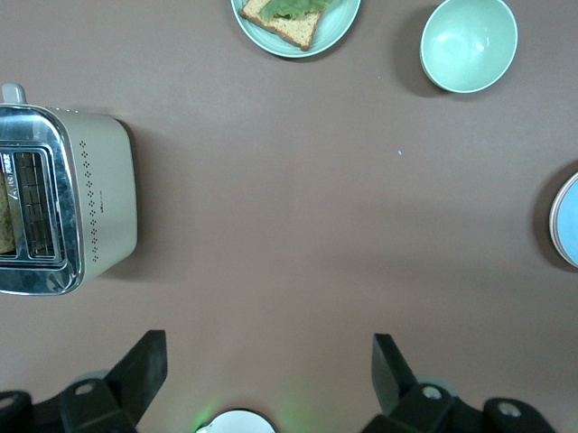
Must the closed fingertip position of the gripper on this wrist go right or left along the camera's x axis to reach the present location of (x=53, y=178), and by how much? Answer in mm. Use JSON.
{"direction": "left", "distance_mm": 288}

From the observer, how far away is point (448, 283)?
624mm

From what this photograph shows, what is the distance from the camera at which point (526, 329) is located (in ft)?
2.083

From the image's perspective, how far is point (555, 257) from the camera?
607mm

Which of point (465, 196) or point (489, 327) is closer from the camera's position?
point (465, 196)

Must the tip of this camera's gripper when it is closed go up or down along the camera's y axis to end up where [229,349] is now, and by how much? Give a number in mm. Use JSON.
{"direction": "down", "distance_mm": 185}

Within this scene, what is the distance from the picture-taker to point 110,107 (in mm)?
586

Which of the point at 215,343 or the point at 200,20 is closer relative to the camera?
the point at 200,20

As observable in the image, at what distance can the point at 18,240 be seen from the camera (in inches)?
17.91

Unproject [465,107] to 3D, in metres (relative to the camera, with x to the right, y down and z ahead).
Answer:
(0.282, -0.183, 0.565)

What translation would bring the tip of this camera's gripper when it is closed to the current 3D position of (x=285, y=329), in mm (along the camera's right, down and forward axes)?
(-1, 143, 491)

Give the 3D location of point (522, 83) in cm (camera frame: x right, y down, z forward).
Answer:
(36.8, -21.9, 55.4)

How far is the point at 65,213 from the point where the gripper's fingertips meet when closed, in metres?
0.403

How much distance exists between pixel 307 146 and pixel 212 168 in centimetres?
16.6

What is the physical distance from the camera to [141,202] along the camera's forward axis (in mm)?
617

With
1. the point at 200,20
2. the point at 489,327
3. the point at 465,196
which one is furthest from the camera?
the point at 489,327

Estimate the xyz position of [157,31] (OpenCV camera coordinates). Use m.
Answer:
(-0.216, -0.305, 0.559)

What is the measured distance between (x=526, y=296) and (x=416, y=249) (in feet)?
0.717

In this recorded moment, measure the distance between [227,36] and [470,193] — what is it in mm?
479

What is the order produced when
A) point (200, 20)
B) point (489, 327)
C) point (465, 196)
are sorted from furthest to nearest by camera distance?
point (489, 327) > point (465, 196) > point (200, 20)

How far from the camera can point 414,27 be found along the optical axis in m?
0.544

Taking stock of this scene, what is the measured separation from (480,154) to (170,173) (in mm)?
525

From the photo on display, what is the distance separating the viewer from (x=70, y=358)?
0.686m

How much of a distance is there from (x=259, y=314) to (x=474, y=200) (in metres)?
0.430

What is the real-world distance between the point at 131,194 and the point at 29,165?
16.0 cm

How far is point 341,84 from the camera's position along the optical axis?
0.565m
